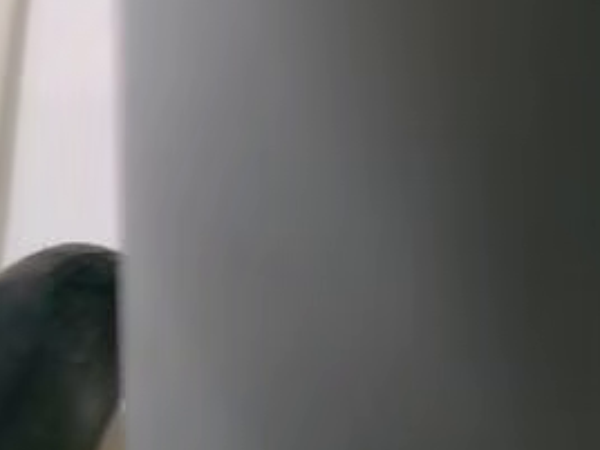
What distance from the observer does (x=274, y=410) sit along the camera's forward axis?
0.078m

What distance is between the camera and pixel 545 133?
0.189ft

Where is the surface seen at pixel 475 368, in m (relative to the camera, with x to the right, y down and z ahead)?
(0.014, 0.012, 0.075)

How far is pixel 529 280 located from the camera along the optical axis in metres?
0.071

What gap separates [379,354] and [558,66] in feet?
0.125

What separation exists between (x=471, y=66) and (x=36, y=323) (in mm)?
45

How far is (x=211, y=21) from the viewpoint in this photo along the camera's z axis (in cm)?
7.4

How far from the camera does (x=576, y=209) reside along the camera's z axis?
0.067m

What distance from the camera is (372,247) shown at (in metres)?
0.073

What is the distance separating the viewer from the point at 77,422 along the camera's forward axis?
71 millimetres

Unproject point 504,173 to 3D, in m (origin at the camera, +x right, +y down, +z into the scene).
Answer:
(0.015, -0.004, 0.066)

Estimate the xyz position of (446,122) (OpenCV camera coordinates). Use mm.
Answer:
(8, -6, 51)

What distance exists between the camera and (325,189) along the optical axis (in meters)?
0.070

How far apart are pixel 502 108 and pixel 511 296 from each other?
0.090ft

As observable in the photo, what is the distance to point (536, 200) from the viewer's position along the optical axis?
2.63 inches
